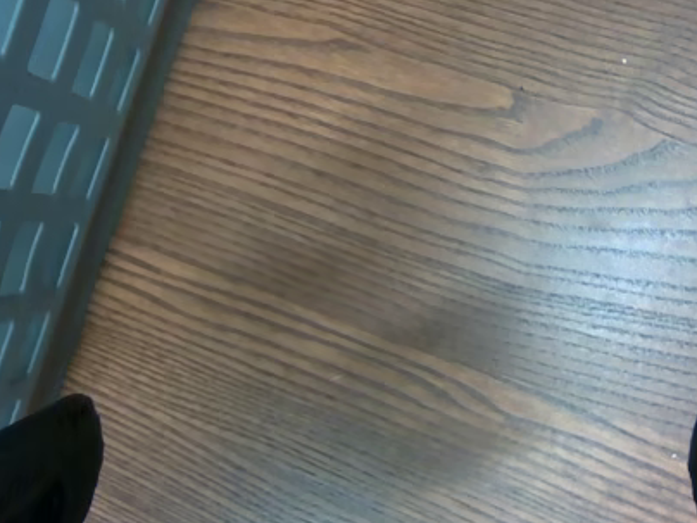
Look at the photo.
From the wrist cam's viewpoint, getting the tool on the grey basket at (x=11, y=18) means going up.
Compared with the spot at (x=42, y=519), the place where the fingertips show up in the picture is higher.
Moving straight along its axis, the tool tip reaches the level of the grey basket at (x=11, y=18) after 9.1 cm.
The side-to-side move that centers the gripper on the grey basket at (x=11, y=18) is 10.2 cm to the left.
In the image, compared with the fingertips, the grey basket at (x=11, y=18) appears higher.
